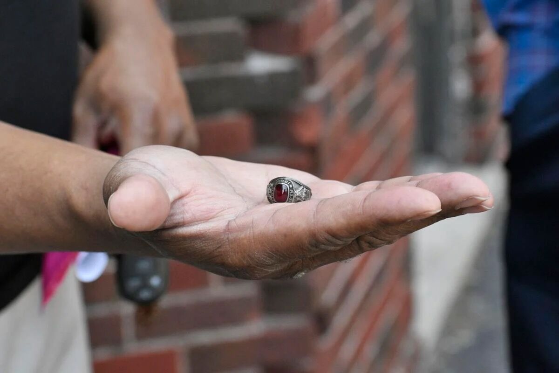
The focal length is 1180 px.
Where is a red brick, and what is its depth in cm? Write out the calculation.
Location: (201, 315)
Endpoints: (137, 328), (259, 303)
Size in pixels = sqrt((259 - 137)^2 + (328 - 303)^2) = 125 px
Physical size ≈ 19.0 cm
Distance from the camera = focal length * physical size / size in pixels = 1180 * 19.0 / 125 = 179.4 cm
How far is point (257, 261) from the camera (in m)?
1.10
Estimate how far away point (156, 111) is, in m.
1.41
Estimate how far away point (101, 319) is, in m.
1.76
